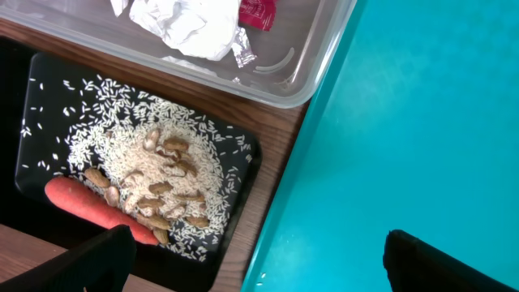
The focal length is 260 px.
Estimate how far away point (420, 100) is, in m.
0.245
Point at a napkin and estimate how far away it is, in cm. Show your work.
Pixel: (190, 23)
Opposite edges: (147, 30), (236, 30)
Size in pixels = 236 − 147 = 89 px
True size ≈ 7.3 cm
Distance = focal length × true size / size in pixels = 260 × 7.3 / 89 = 21.3 cm
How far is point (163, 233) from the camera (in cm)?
29.6
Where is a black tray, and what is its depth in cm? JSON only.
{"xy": [242, 202], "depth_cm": 28.3}
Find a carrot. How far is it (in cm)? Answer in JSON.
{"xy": [81, 202], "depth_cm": 28.0}
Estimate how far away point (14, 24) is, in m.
0.265
